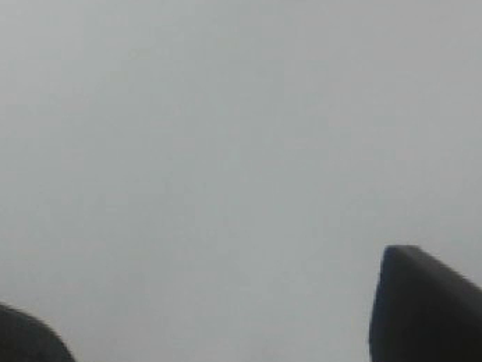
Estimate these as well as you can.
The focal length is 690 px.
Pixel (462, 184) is 0.0 inches above the tabletop.
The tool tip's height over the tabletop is 8.6 inches.
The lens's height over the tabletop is 13.3 inches.
